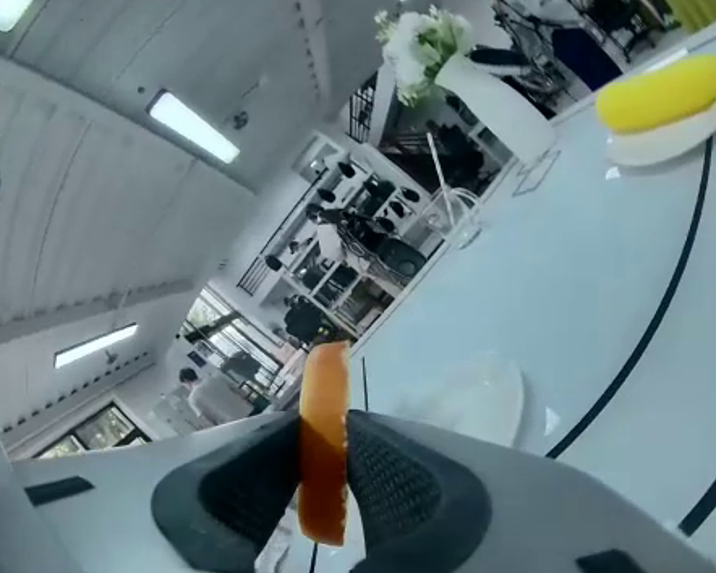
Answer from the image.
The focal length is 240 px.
Would you say the spot at x=140, y=395 is behind the spot at x=245, y=120, depth-wise, from the camera's view? Answer yes or no. -> yes
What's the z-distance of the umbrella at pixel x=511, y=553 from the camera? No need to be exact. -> I can't tell, because I don't see any umbrella.
Locate a plate with one point. -> x=473, y=397
